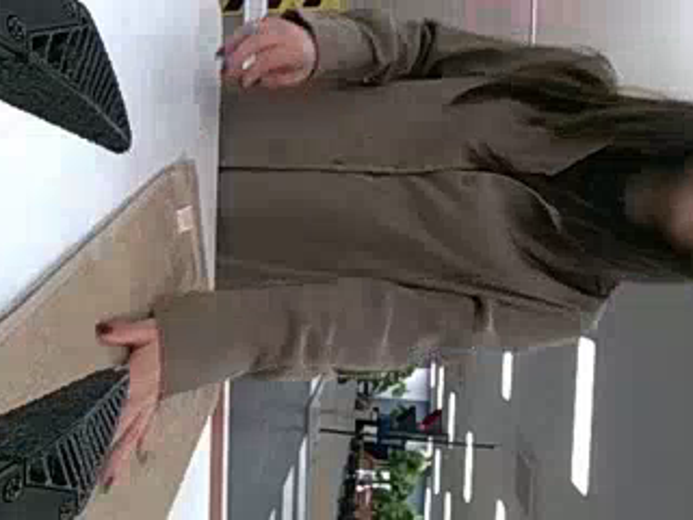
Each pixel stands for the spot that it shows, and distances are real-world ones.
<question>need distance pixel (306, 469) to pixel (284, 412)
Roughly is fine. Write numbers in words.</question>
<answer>One hundred thirty-three centimetres</answer>
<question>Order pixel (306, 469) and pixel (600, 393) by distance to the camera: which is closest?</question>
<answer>Pixel (600, 393)</answer>
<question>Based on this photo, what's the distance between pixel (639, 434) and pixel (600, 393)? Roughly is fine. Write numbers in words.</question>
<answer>Fifty-five centimetres</answer>
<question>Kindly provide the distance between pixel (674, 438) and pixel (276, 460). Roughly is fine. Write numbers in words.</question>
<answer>Three hundred thirty-eight centimetres</answer>
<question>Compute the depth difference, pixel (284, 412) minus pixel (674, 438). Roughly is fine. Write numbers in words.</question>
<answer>Two hundred twenty-eight centimetres</answer>
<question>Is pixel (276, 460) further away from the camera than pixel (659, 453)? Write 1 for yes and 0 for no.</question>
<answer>1</answer>
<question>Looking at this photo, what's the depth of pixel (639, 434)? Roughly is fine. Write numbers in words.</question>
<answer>Three hundred twelve centimetres</answer>
